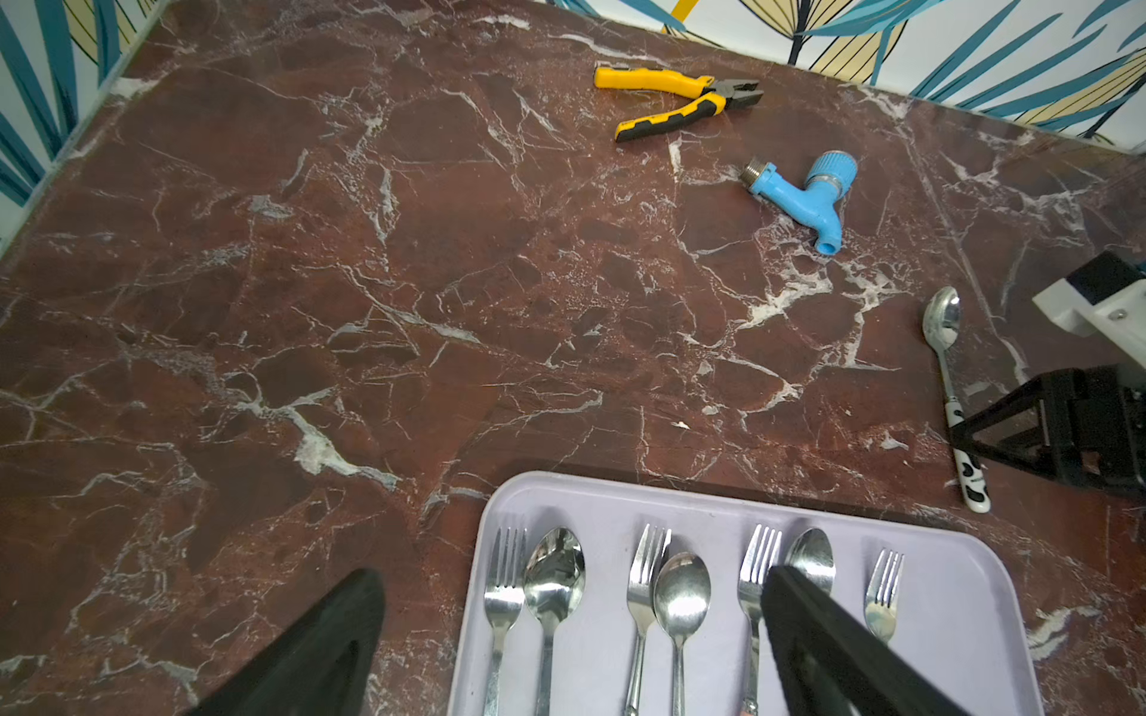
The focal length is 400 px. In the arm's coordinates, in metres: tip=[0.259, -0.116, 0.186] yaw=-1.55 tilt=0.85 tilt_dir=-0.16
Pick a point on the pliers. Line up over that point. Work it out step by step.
Pliers: pixel (704, 108)
Going straight down, the gripper lands at: (516, 544)
Offset right in the picture ≈ 0.164 m
Offset up in the picture ≈ 0.367 m
Picture right, in the arm's axes = (cos(yaw), sin(yaw)) = (cos(-1.55), sin(-1.55)) = (0.021, -1.000)
Picture up, in the arm's axes = (-sin(yaw), cos(yaw)) = (1.000, 0.021)
Move = offset right × picture right + offset up × picture up = 0.164 × (0.021, -1.000) + 0.367 × (1.000, 0.021) = (0.370, -0.156) m
Goal = tip + move = (0.259, -0.116) + (0.370, -0.156) = (0.629, -0.272) m
Distance to move = √(0.370² + (-0.156)²) = 0.402 m
Lined up to begin with (within 0.02 m)? 0.402 ≥ 0.02, so no
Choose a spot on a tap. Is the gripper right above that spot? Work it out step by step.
Tap: pixel (798, 193)
Going straight down, the gripper lands at: (516, 544)
Offset right in the picture ≈ 0.242 m
Offset up in the picture ≈ 0.276 m
Picture right, in the arm's axes = (cos(yaw), sin(yaw)) = (cos(-1.55), sin(-1.55)) = (0.021, -1.000)
Picture up, in the arm's axes = (-sin(yaw), cos(yaw)) = (1.000, 0.021)
Move = offset right × picture right + offset up × picture up = 0.242 × (0.021, -1.000) + 0.276 × (1.000, 0.021) = (0.281, -0.236) m
Goal = tip + move = (0.259, -0.116) + (0.281, -0.236) = (0.540, -0.352) m
Distance to move = √(0.281² + (-0.236)²) = 0.367 m
Lined up (within 0.02 m)? 0.367 ≥ 0.02, so no
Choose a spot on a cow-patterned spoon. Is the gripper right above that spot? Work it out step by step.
Cow-patterned spoon: pixel (943, 318)
Going straight down, the gripper lands at: (516, 544)
Offset right in the picture ≈ 0.365 m
Offset up in the picture ≈ 0.168 m
Picture right, in the arm's axes = (cos(yaw), sin(yaw)) = (cos(-1.55), sin(-1.55)) = (0.021, -1.000)
Picture up, in the arm's axes = (-sin(yaw), cos(yaw)) = (1.000, 0.021)
Move = offset right × picture right + offset up × picture up = 0.365 × (0.021, -1.000) + 0.168 × (1.000, 0.021) = (0.176, -0.361) m
Goal = tip + move = (0.259, -0.116) + (0.176, -0.361) = (0.435, -0.477) m
Distance to move = √(0.176² + (-0.361)²) = 0.402 m
Lined up (within 0.02 m)? 0.402 ≥ 0.02, so no
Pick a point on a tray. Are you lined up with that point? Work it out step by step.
Tray: pixel (968, 576)
Going straight down, the gripper lands at: (516, 544)
Offset right in the picture ≈ 0.333 m
Offset up in the picture ≈ -0.023 m
Picture right, in the arm's axes = (cos(yaw), sin(yaw)) = (cos(-1.55), sin(-1.55)) = (0.021, -1.000)
Picture up, in the arm's axes = (-sin(yaw), cos(yaw)) = (1.000, 0.021)
Move = offset right × picture right + offset up × picture up = 0.333 × (0.021, -1.000) + (-0.023) × (1.000, 0.021) = (-0.016, -0.333) m
Goal = tip + move = (0.259, -0.116) + (-0.016, -0.333) = (0.243, -0.449) m
Distance to move = √((-0.016)² + (-0.333)²) = 0.333 m
Lined up (within 0.02 m)? 0.333 ≥ 0.02, so no
